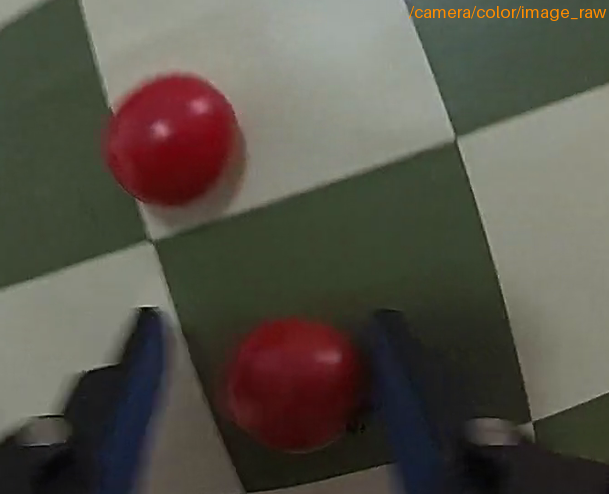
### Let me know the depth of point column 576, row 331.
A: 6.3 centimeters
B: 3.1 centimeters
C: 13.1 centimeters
C: 13.1 centimeters

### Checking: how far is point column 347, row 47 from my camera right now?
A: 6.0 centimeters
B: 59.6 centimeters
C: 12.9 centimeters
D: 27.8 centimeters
C: 12.9 centimeters

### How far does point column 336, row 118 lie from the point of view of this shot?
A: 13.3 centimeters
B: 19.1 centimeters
A: 13.3 centimeters

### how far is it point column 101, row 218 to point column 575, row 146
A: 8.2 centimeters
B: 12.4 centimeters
B: 12.4 centimeters

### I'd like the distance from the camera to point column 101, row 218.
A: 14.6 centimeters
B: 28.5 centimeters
A: 14.6 centimeters

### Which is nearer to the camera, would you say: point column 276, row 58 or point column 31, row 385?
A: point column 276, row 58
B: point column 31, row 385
A: point column 276, row 58

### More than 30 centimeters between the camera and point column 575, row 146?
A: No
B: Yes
A: No

